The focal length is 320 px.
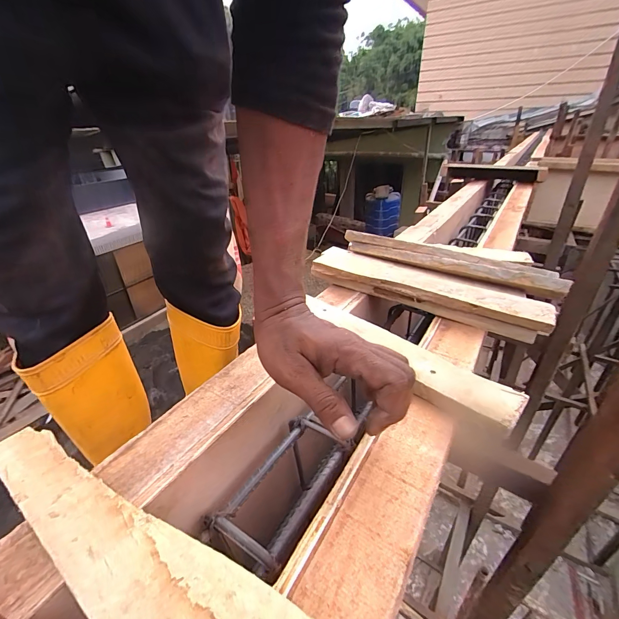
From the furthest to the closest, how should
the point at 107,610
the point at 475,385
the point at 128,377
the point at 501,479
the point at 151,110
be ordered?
the point at 501,479
the point at 128,377
the point at 151,110
the point at 475,385
the point at 107,610

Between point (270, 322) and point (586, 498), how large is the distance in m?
0.670

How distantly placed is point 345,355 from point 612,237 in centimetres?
89.5

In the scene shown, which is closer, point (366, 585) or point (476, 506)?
point (366, 585)

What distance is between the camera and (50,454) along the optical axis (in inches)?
10.04

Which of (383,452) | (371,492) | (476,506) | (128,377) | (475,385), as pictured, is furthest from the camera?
(476,506)

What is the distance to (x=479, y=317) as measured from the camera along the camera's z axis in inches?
16.56

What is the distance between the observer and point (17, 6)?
0.280 meters

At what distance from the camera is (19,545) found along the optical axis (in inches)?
8.55

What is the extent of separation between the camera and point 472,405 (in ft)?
0.962

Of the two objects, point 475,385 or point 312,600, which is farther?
point 475,385

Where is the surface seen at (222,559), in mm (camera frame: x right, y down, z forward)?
(-53, 152, 195)

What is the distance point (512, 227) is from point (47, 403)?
918mm

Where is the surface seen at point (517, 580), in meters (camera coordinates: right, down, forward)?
(0.448, 0.585, 0.689)

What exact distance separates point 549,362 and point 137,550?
1.248 meters

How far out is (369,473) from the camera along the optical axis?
0.854 ft

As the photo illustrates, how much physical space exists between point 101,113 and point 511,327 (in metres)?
0.534

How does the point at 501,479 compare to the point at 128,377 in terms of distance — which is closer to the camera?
the point at 128,377

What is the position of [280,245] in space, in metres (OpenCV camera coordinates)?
(-0.024, -0.053, 0.260)

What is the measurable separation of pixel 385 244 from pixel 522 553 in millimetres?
703

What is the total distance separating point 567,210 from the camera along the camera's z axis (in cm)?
133.1

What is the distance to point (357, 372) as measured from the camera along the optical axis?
23.5 cm

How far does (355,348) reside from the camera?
0.241m
